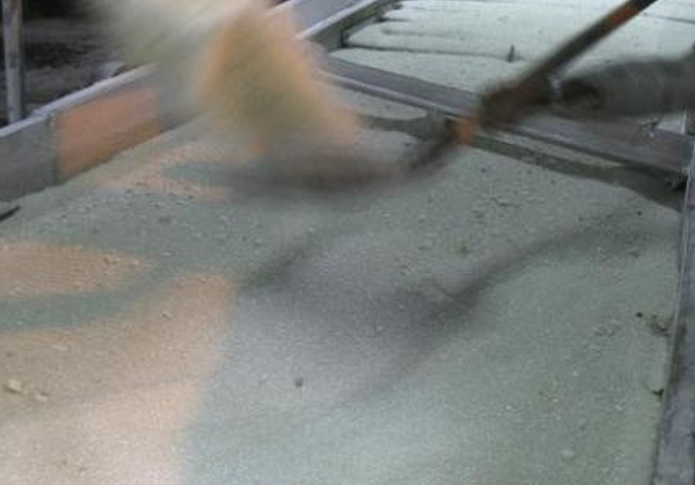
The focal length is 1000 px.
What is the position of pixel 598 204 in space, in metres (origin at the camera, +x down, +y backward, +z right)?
(-0.11, -2.75, 0.69)

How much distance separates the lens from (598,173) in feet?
9.75

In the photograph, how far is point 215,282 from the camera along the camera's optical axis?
226 cm

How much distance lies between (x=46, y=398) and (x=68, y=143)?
113 centimetres

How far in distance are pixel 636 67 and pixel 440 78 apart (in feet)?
5.72

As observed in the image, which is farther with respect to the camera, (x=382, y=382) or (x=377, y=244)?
(x=377, y=244)

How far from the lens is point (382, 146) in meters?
3.07

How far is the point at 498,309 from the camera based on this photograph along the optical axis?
7.28ft

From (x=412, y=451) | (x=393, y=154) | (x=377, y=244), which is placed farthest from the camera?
(x=393, y=154)

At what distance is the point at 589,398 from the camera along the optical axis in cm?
188

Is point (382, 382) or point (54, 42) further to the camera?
point (54, 42)

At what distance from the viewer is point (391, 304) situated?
2220 millimetres

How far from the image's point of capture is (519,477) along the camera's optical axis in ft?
5.46

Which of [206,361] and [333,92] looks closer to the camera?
[206,361]

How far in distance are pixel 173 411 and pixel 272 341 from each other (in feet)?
1.00

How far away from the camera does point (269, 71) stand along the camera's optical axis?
2331mm

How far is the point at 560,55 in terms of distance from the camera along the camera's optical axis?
7.65 feet

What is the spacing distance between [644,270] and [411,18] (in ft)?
7.70

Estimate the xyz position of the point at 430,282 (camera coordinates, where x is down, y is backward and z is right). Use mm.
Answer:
(90, -2324, 192)

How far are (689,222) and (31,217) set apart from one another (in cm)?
160

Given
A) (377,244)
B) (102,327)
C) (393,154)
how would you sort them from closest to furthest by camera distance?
(102,327) → (377,244) → (393,154)

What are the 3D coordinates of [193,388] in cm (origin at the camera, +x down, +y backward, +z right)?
(27, -188, -29)

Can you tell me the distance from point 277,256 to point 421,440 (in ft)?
2.51
